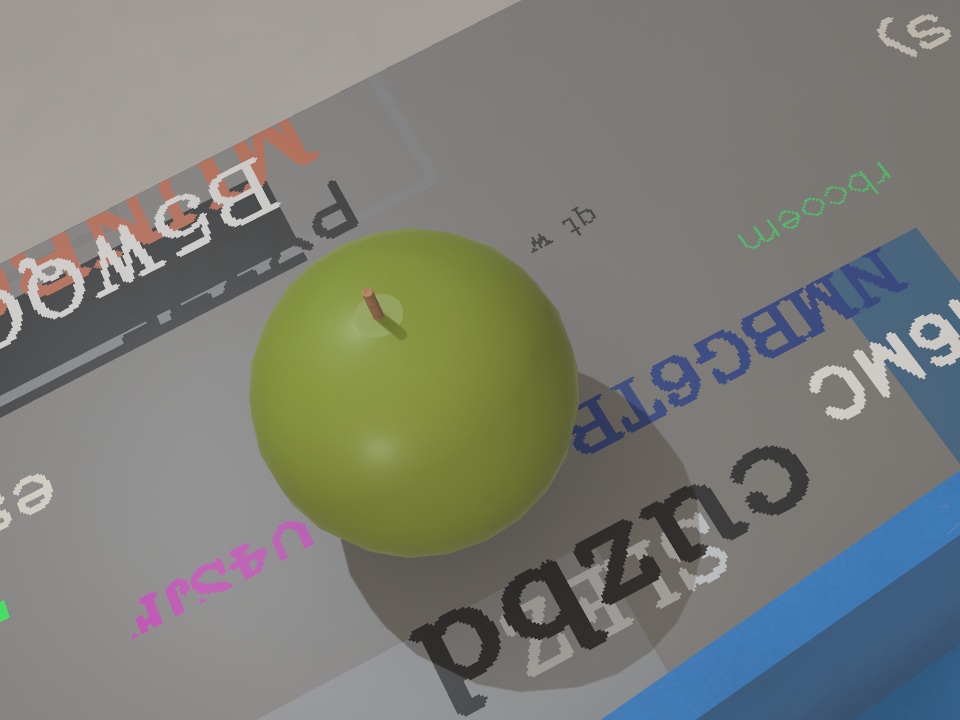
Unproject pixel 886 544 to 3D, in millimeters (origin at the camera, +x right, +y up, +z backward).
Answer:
(79, -36, -317)

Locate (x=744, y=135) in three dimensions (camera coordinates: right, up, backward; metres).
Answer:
(0.075, 0.063, -0.462)

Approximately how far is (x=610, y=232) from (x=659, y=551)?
96 millimetres

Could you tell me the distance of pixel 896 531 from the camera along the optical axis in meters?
0.318

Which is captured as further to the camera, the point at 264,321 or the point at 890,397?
the point at 264,321

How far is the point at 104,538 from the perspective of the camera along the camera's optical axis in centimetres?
43.8

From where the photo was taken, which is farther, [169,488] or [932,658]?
[169,488]

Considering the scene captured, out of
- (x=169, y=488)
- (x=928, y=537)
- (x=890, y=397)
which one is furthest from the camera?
(x=169, y=488)

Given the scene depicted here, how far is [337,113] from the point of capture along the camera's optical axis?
494 millimetres

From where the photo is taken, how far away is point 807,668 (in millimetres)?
324

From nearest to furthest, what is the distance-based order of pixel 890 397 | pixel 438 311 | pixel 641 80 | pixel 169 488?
pixel 438 311
pixel 890 397
pixel 169 488
pixel 641 80

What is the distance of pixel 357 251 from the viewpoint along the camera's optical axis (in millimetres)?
384

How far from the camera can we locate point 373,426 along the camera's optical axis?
1.185 feet

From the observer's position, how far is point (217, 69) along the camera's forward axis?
1535 millimetres

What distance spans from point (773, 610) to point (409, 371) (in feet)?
0.317

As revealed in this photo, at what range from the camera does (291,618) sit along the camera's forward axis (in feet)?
1.365

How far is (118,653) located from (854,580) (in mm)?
198

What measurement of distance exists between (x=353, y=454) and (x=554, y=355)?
0.172 feet

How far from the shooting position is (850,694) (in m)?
0.356

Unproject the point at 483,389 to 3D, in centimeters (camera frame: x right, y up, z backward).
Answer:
(0.1, -0.7, -36.3)

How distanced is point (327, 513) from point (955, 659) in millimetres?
148

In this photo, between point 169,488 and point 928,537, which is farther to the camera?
point 169,488

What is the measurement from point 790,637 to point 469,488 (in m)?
0.086
